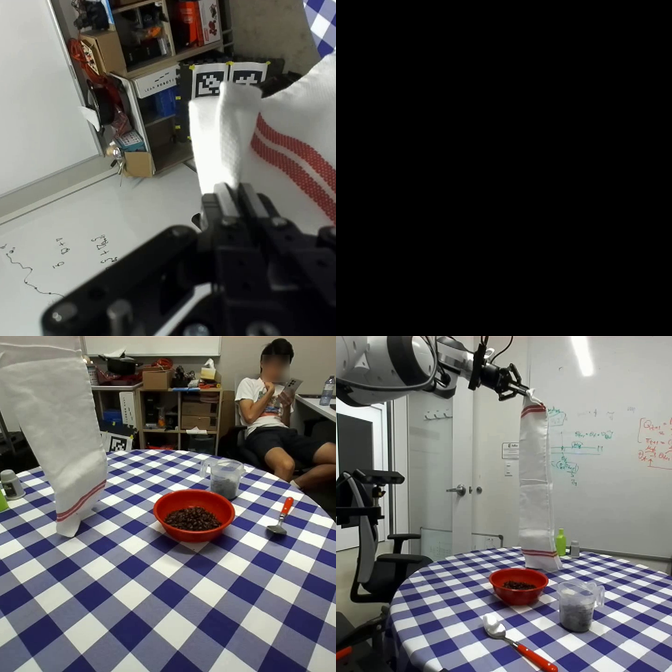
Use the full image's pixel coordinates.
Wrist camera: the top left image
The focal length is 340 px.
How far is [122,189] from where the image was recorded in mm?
2369

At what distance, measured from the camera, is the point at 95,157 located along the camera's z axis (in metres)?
2.70

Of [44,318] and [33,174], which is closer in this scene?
[44,318]

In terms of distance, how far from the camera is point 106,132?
2.45 m

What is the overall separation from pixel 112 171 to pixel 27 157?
24.30 inches

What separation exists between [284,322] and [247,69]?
2.06m

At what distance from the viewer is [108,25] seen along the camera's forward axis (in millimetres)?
2036

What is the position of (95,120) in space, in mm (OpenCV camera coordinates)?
(-496, -325, 2323)

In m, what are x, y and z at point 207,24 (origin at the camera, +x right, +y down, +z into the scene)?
(0.234, -0.855, 2.037)

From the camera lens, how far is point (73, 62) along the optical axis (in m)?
2.36

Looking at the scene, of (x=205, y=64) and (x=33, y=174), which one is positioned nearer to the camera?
(x=205, y=64)

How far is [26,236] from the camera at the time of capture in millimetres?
2237

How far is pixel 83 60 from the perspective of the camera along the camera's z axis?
2280 mm

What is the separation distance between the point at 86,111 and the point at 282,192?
2357 millimetres

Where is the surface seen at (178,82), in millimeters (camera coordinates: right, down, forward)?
(60, -516, 2071)

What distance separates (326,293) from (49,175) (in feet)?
8.86

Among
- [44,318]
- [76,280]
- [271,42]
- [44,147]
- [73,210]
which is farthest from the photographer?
[44,147]

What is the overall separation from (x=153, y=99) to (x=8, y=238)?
4.364ft

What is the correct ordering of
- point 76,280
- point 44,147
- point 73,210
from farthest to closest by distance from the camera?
1. point 44,147
2. point 73,210
3. point 76,280

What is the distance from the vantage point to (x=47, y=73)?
2.33m

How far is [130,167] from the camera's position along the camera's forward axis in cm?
231.4

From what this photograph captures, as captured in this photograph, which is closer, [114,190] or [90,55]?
[90,55]

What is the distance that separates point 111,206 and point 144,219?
0.31 meters
